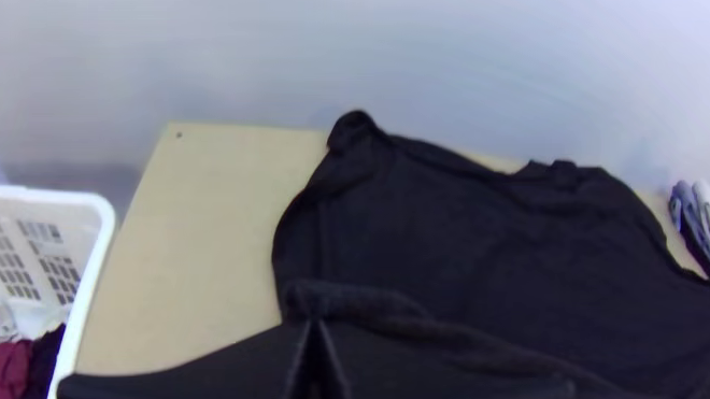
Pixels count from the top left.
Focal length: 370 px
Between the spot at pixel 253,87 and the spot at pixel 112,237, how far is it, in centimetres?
approximately 27.7 centimetres
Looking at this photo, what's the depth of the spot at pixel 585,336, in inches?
approximately 12.7 inches
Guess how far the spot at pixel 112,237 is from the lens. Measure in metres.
approximately 0.313 metres
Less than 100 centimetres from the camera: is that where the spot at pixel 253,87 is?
yes
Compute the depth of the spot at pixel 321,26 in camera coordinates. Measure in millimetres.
approximately 435 millimetres
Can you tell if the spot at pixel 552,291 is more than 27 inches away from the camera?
no
